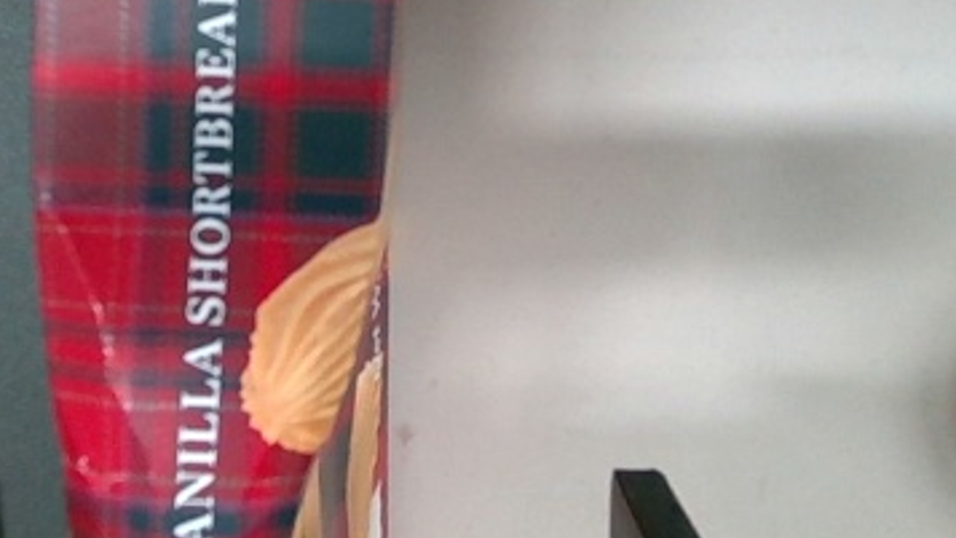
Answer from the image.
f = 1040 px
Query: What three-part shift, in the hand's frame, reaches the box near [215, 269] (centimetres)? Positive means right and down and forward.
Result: (-0.6, -4.7, -4.2)
